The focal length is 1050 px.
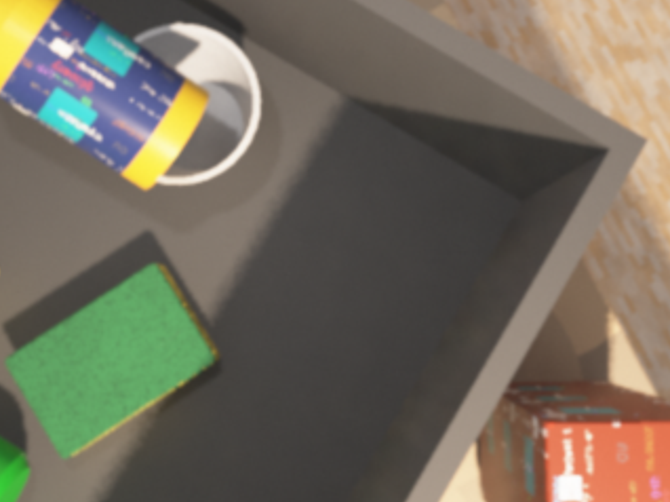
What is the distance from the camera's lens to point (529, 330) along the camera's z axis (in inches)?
16.47

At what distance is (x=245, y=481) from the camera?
632mm

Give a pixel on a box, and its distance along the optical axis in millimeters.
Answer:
(616,492), 420 millimeters

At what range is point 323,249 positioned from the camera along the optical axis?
63.8 centimetres

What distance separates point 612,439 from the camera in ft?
1.381

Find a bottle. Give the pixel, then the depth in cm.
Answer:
(64,66), 49.8 cm

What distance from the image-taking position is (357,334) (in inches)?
25.02
